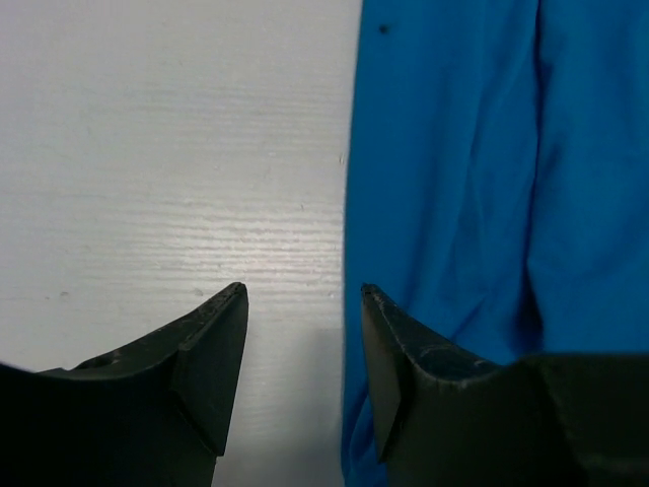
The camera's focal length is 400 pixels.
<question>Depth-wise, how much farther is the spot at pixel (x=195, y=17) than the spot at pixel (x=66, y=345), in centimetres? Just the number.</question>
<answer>5.3</answer>
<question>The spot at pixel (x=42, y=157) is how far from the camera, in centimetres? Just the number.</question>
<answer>17.8</answer>
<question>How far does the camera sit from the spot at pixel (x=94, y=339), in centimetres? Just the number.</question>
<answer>16.3</answer>
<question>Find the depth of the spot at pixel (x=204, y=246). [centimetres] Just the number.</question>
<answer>18.3</answer>
